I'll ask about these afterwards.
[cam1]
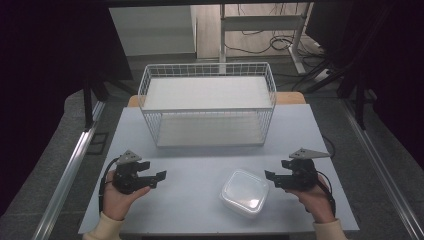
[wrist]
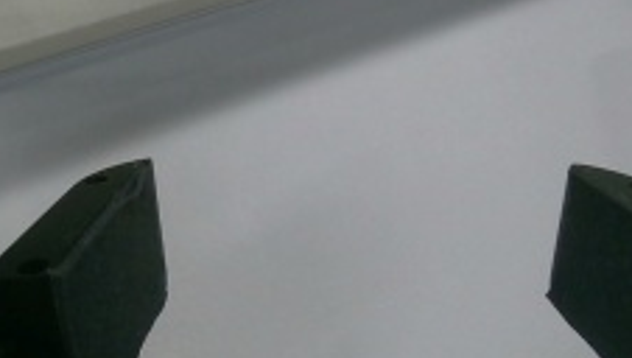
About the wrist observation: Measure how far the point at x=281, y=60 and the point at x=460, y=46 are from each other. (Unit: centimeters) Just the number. 8.3
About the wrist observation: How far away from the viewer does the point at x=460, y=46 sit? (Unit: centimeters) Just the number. 27.2
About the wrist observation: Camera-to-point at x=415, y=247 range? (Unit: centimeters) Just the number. 21.1
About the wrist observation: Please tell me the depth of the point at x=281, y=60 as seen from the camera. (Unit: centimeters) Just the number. 24.6
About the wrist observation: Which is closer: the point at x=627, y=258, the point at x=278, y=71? point at x=627, y=258
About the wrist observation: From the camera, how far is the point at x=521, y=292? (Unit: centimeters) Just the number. 21.0
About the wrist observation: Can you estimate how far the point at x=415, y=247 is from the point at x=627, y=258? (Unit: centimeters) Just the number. 12.3
